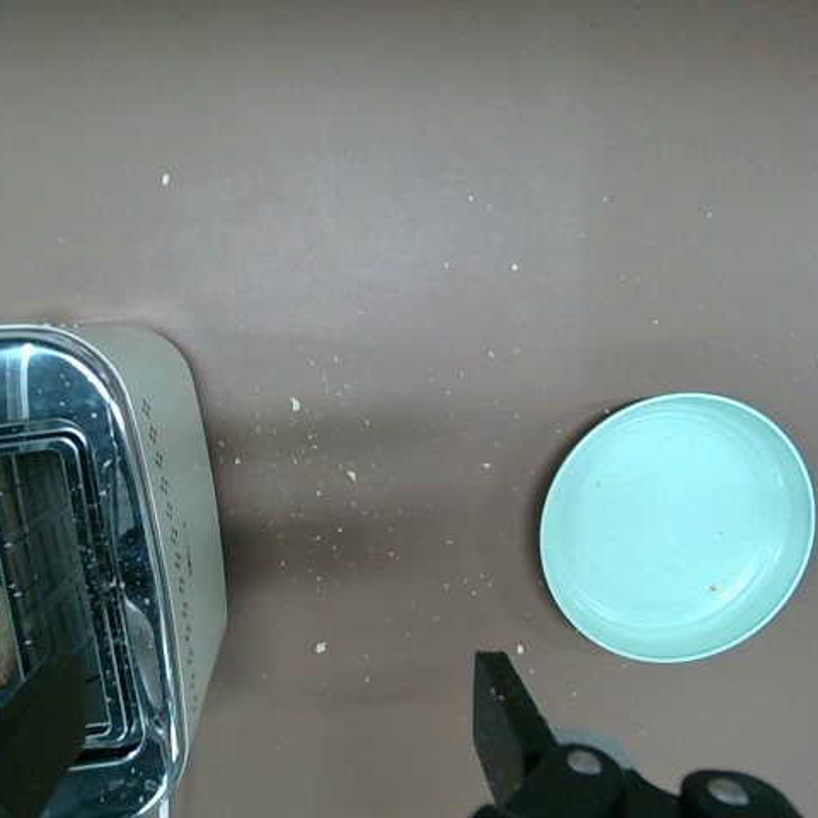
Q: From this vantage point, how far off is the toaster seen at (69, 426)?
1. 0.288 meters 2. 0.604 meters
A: 1
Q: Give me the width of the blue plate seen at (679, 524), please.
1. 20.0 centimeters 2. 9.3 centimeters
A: 1
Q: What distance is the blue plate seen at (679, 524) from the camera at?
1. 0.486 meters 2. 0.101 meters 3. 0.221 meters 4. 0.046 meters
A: 1
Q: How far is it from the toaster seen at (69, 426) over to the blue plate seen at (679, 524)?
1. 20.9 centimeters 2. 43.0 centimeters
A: 2
